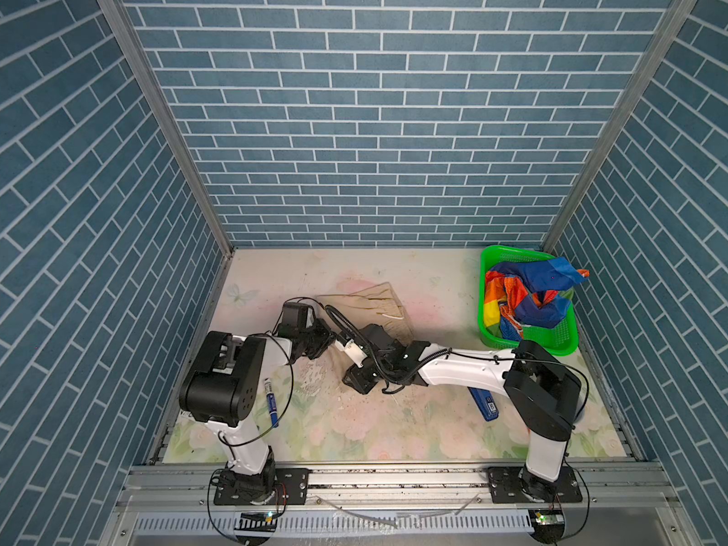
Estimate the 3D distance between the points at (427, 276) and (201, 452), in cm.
81.3
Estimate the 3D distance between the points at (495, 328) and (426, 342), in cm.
40.7
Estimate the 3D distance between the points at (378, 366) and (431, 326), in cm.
39.2
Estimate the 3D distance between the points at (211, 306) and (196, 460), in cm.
50.0
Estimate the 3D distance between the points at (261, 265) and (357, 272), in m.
0.34
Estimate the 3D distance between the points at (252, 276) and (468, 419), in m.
0.81
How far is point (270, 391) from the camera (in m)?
0.88
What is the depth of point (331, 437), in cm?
82.4
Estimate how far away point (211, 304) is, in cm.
114.6
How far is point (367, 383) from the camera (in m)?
0.77
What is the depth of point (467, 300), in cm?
110.7
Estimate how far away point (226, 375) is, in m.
0.51
